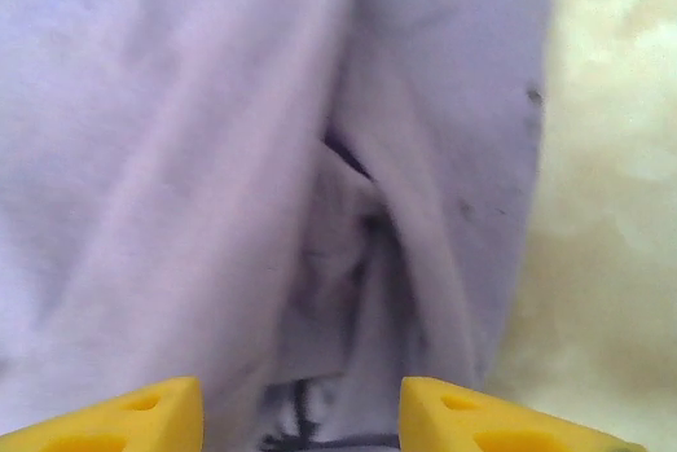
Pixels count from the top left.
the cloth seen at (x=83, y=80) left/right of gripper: left
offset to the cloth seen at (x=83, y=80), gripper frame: left 8.1 cm; up 3.3 cm; forward 12.4 cm
